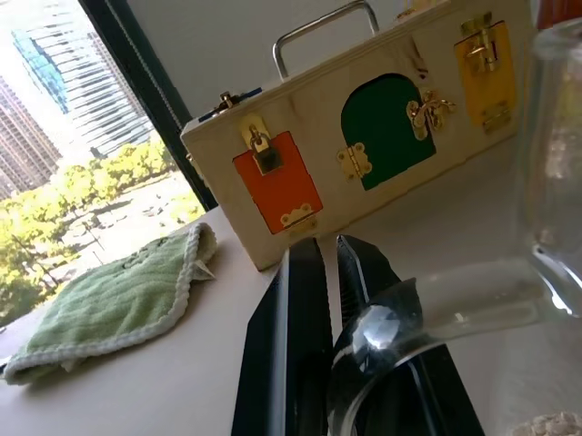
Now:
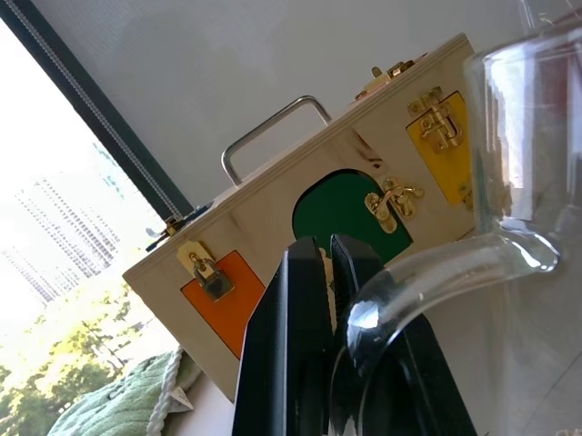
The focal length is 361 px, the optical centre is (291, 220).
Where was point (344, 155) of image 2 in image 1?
[397, 60]
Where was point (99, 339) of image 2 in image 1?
[32, 256]
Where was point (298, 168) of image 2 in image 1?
[359, 62]
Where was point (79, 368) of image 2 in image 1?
[7, 283]
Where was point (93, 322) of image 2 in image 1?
[25, 238]
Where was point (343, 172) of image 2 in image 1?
[393, 76]
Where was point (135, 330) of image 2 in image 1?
[73, 251]
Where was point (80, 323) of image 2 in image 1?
[10, 238]
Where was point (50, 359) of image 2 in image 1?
out of view
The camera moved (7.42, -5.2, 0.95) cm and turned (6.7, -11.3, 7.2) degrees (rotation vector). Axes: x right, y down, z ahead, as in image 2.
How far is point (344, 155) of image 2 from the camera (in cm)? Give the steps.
Match in image 1: (397, 60)
Lens distortion: small
Without the rotation = (397, 60) rotated by (-6.7, 11.3, -7.2) degrees = (453, 82)
Parallax in x = 453 - 344 = 109 px
Pixels from centre = 453 - 291 = 162 px
Depth = (focal length * move right - pixels from centre * move ahead) / parallax = (361 * 7.42 - 162 * 0.95) / 109 = (2678.62 - 153.9) / 109 = 2524.72 / 109 = 23.2 cm
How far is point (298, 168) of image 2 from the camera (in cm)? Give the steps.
Match in image 1: (359, 62)
Lens distortion: small
Without the rotation = (359, 62) rotated by (-6.7, 11.3, -7.2) degrees = (413, 92)
Parallax in x = 413 - 298 = 115 px
Pixels from centre = 413 - 291 = 122 px
Depth = (focal length * move right - pixels from centre * move ahead) / parallax = (361 * 7.42 - 122 * 0.95) / 115 = (2678.62 - 115.9) / 115 = 2562.72 / 115 = 22.3 cm
